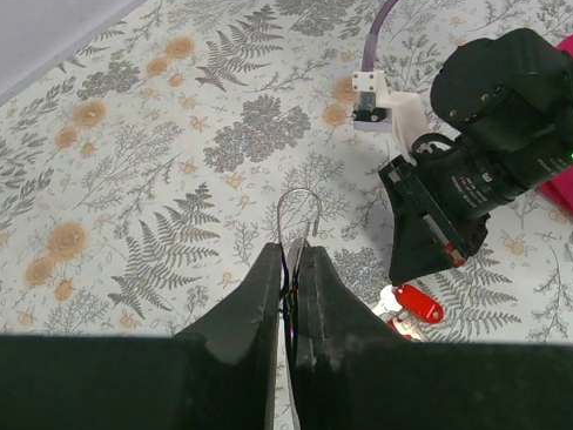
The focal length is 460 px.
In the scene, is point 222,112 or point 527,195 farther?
point 222,112

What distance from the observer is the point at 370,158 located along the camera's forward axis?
50.6 centimetres

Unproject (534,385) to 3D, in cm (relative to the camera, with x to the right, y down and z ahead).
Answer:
(1.7, 1.2, 3.1)

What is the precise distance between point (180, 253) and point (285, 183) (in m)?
0.135

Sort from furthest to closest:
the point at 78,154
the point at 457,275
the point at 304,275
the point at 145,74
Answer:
the point at 145,74, the point at 78,154, the point at 457,275, the point at 304,275

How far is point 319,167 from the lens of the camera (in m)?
0.508

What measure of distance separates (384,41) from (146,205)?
0.357 metres

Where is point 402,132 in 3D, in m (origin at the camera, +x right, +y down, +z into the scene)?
(0.094, -0.067, 0.366)

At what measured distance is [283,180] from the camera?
1.664 feet

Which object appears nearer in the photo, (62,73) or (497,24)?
(497,24)

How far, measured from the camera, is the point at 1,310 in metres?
0.482

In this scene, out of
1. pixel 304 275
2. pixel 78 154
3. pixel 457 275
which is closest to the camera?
pixel 304 275

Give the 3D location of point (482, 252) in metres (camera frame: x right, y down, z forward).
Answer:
(0.194, 0.037, 0.448)

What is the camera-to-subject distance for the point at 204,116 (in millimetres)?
556

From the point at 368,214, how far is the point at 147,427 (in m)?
0.458

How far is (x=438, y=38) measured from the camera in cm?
56.6

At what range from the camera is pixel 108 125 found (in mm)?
569

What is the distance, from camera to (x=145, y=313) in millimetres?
463

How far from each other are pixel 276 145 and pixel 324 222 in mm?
113

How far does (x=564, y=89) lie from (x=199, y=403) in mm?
289

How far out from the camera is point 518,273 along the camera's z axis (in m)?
0.435

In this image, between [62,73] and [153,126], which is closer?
[153,126]

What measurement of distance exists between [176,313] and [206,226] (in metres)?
0.095
